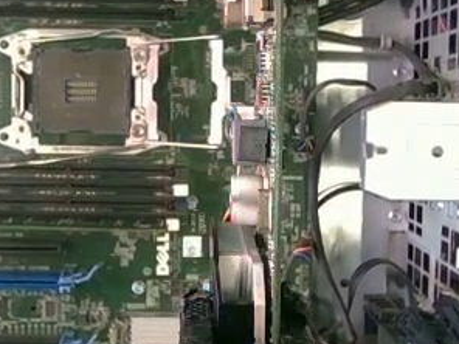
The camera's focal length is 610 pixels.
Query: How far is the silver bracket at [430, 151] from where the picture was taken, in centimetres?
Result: It's about 30.0 centimetres away.
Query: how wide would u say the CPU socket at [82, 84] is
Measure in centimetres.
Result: 8.6 centimetres or so.
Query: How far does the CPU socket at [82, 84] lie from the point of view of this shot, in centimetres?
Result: Estimated at 36.9 centimetres.
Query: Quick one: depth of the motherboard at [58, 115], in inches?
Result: I'd estimate 14.6 inches.
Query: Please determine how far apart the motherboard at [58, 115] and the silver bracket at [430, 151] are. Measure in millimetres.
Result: I get 214 millimetres.
